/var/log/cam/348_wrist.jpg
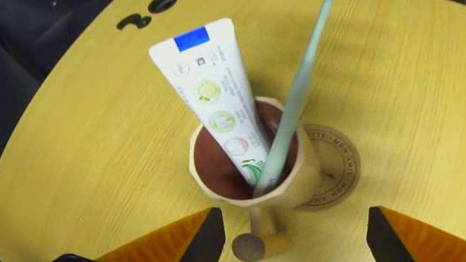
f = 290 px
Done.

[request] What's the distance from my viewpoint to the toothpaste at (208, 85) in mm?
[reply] approx. 158 millimeters
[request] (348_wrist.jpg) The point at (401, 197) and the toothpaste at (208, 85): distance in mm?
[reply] approx. 212 millimeters
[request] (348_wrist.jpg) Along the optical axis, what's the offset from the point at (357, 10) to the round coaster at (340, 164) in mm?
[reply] approx. -69 millimeters
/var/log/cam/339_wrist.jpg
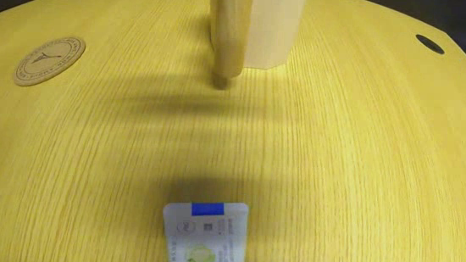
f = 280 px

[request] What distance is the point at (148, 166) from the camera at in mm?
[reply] approx. 171 millimeters
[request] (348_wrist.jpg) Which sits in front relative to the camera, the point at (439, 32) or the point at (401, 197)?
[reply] the point at (401, 197)
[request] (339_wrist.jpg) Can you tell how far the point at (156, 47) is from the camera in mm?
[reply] approx. 258 millimeters
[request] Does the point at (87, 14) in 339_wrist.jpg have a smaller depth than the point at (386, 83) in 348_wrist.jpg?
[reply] no
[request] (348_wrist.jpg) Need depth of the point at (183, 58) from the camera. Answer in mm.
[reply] approx. 147 millimeters
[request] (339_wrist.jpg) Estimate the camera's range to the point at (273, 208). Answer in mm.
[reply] approx. 158 millimeters
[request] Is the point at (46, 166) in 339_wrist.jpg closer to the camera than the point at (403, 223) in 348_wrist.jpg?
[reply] no
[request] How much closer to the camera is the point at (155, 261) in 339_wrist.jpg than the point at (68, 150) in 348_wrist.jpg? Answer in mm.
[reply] 253 millimeters
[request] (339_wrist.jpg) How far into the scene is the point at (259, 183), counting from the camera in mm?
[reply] approx. 169 millimeters
